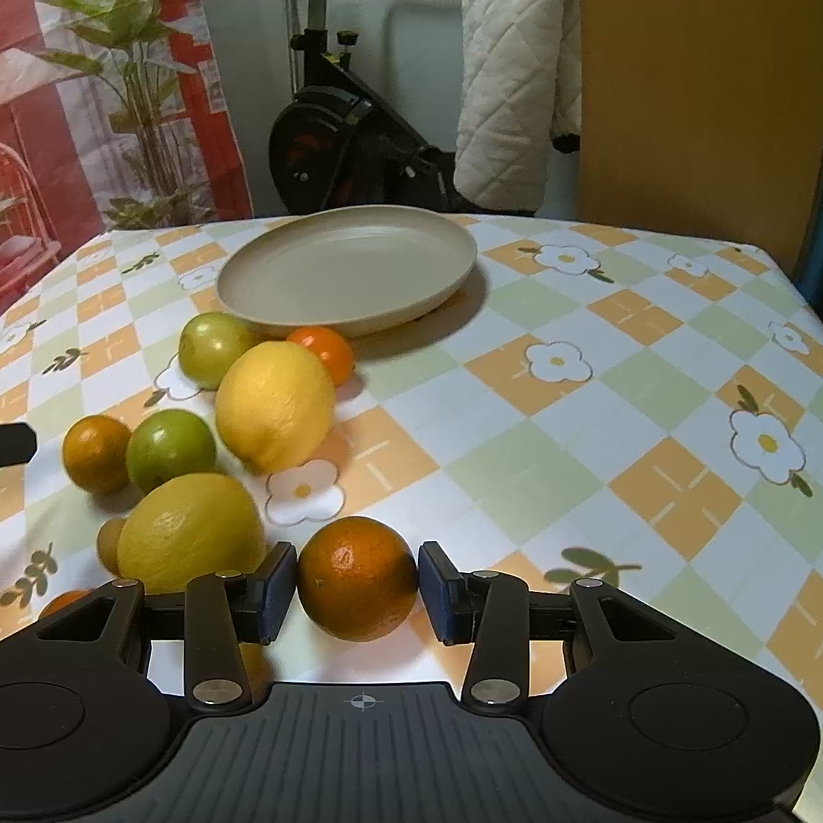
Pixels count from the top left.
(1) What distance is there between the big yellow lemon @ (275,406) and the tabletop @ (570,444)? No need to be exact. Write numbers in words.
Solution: six inches
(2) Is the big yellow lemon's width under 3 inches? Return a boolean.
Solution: true
